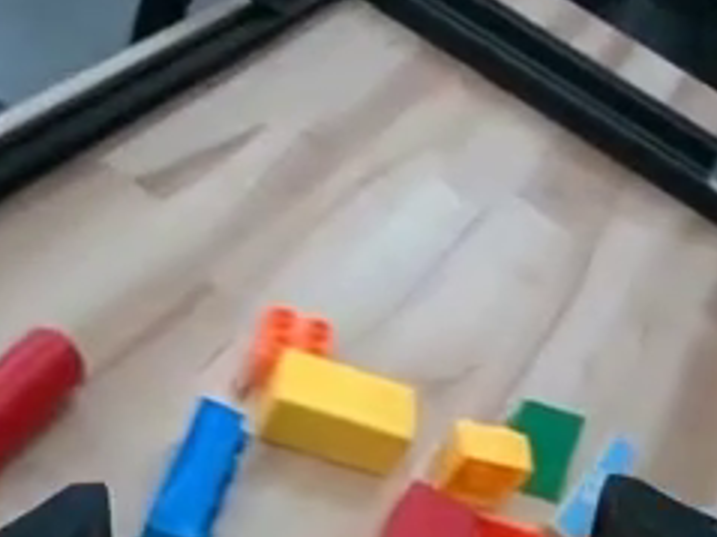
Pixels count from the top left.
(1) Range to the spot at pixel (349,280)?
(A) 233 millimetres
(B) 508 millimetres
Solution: (B)
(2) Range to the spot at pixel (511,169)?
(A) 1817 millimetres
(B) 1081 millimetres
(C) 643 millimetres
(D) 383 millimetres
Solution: (C)
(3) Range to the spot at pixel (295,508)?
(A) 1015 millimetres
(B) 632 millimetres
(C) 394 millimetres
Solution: (C)
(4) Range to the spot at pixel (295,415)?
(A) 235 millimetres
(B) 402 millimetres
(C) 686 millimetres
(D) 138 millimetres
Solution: (B)
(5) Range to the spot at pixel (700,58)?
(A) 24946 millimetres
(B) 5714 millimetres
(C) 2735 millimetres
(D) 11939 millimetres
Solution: (C)
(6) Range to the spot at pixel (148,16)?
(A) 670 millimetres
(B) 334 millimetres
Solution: (A)
